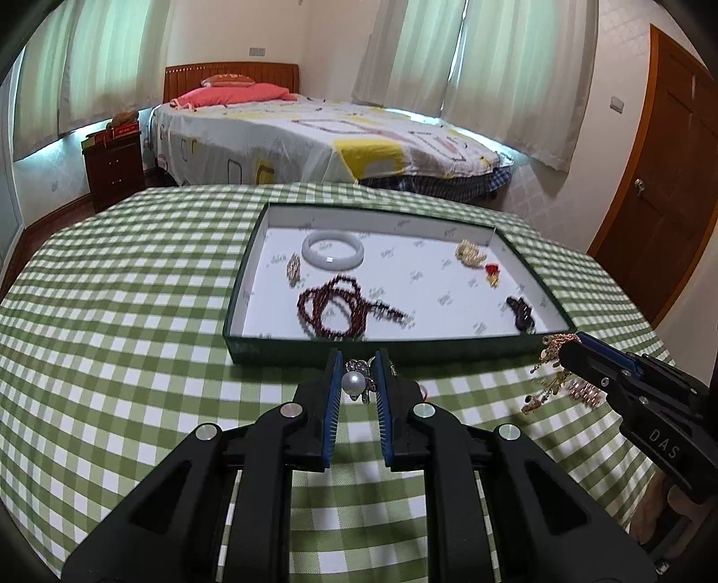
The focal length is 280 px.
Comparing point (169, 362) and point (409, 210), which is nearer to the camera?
point (169, 362)

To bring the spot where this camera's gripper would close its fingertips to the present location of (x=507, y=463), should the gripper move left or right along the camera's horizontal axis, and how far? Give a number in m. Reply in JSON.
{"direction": "right", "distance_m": 0.038}

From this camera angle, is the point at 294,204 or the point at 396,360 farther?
the point at 294,204

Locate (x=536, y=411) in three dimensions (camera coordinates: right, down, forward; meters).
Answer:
(0.154, 0.107, 0.187)

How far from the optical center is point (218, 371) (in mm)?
177

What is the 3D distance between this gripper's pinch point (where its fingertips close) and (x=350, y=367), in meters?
0.005

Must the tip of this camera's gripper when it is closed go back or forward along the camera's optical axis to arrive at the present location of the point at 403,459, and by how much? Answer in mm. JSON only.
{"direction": "back", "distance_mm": 66}

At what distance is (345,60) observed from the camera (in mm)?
1810

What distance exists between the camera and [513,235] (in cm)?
45.4

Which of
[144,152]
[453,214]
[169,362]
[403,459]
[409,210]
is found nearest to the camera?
[403,459]

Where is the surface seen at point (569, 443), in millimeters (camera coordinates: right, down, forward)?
(184, 136, 161)

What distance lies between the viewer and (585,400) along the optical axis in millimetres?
196

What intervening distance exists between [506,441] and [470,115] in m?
1.878

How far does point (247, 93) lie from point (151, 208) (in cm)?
184.8

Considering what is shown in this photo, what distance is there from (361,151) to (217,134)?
1.891 ft

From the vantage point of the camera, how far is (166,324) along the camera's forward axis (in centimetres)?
19.6

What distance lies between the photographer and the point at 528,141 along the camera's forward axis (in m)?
1.255

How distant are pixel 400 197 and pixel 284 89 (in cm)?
197.6

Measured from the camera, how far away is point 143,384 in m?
0.150

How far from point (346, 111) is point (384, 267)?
50.45 inches

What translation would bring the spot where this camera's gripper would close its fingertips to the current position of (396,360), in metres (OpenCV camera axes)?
(0.028, 0.019, 0.071)

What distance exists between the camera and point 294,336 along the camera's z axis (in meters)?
0.214

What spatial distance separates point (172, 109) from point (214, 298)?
2018 millimetres

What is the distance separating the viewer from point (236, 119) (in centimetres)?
67.2

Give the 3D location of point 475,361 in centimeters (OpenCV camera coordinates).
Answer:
(10.2, 6.3, 22.4)

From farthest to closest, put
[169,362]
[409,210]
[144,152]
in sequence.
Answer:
[144,152] > [409,210] > [169,362]
